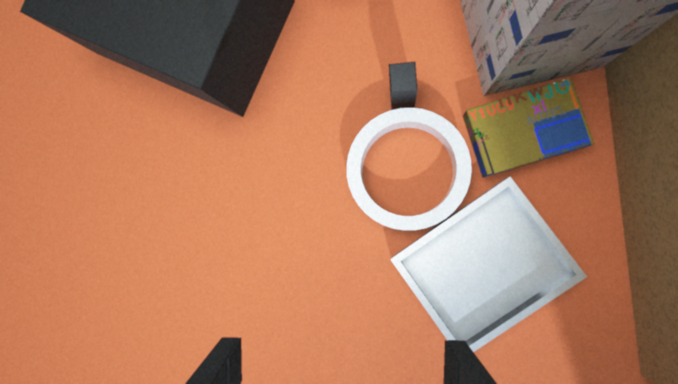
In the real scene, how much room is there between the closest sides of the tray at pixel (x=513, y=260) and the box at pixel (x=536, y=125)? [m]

about 0.006 m

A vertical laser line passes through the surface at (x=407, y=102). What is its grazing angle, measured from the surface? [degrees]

about 0°

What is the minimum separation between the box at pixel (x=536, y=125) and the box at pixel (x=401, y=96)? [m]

about 0.040 m

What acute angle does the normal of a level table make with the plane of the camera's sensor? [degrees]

about 82°

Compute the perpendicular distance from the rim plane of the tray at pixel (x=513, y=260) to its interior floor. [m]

about 0.014 m

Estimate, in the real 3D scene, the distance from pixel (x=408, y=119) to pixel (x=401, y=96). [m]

about 0.022 m

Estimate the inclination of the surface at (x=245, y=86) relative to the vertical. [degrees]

about 0°

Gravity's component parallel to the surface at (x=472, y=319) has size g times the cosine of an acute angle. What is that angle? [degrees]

about 90°

